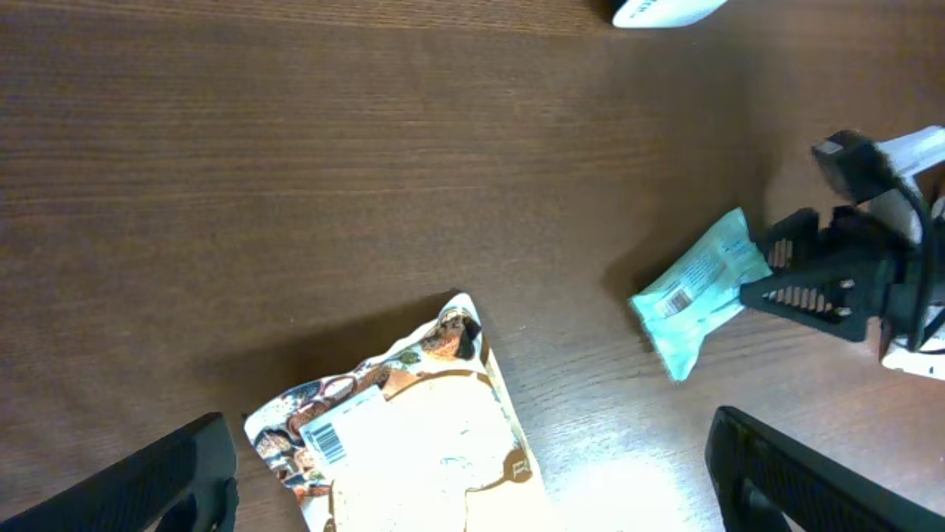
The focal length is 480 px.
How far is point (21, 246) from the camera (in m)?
0.244
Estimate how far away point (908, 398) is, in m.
0.507
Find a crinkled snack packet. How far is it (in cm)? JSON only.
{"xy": [392, 444], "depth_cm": 28.9}
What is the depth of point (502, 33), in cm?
33.4
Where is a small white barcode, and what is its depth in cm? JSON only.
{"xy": [327, 436], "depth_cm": 27.1}
